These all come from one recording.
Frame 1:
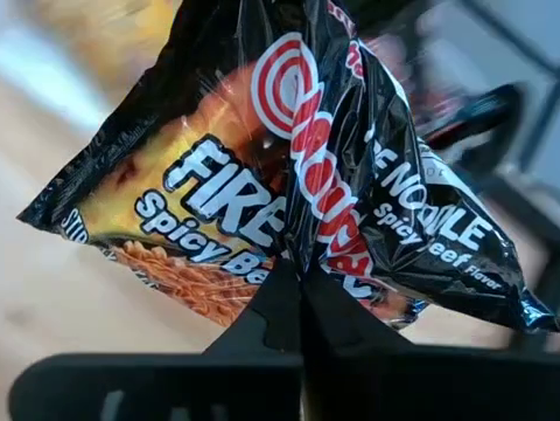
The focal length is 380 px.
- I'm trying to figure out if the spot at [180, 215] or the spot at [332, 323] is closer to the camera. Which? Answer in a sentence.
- The spot at [332, 323] is closer to the camera.
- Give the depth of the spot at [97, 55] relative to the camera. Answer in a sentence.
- I'd say 27.9 centimetres.
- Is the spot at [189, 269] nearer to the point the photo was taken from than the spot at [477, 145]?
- yes
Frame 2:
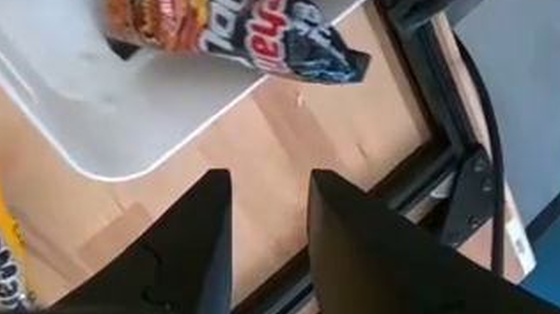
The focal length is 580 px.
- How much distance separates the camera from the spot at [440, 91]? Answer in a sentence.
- I'd say 38.1 centimetres.
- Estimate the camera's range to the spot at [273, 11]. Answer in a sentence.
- It's about 18.7 centimetres away.
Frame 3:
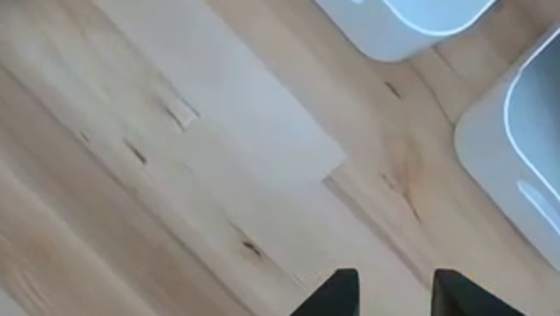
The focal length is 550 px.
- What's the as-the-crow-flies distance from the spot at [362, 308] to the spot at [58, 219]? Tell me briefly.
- About 16.5 centimetres.
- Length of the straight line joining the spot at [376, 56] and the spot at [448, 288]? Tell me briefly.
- About 22.6 centimetres apart.
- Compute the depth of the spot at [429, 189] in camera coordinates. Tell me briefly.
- 30.6 centimetres from the camera.
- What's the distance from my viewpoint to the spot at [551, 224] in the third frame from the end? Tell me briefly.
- Looks like 35.2 centimetres.
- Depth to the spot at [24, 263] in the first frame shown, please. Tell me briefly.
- Around 24.0 centimetres.
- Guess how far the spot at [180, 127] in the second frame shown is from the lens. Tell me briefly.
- Maybe 23.4 centimetres.
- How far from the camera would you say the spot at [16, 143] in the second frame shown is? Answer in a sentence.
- That's 27.2 centimetres.
